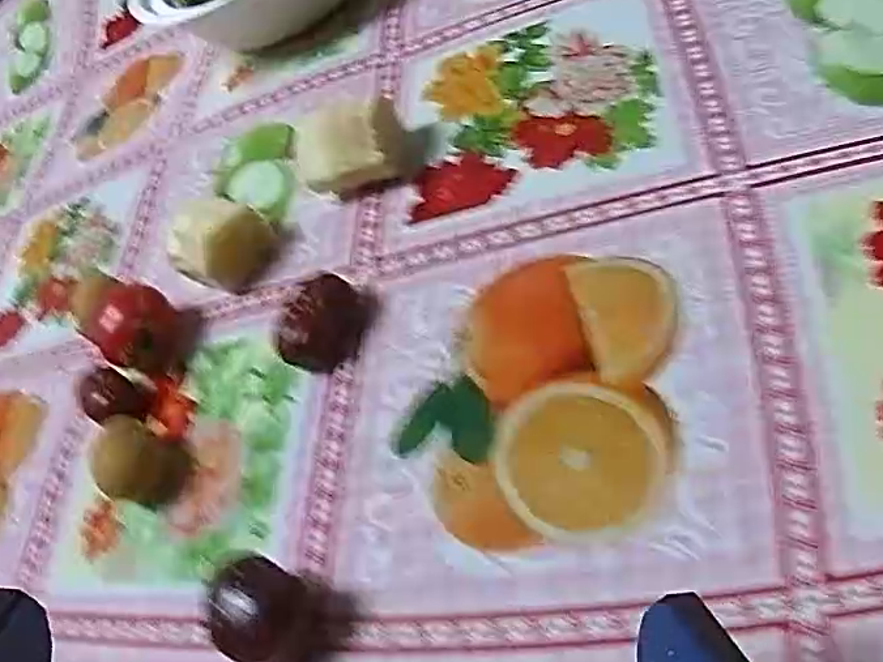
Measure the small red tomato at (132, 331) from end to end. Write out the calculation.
True size ≈ 3.1 cm
Edge pixels: (110, 362), (160, 293)
Size in the image = √((160 - 110)² + (362 - 293)²) = 85 px
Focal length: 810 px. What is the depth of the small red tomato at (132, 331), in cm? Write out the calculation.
Depth = focal length · true size / size in the image = 810 · 3.1 / 85 = 29.5 cm
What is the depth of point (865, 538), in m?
0.138
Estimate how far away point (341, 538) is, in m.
0.210
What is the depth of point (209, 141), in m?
0.366
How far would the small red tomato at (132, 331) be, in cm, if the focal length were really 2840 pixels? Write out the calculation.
Depth = focal length · true size / size in the image = 2840 · 3.1 / 85 = 103.6 cm
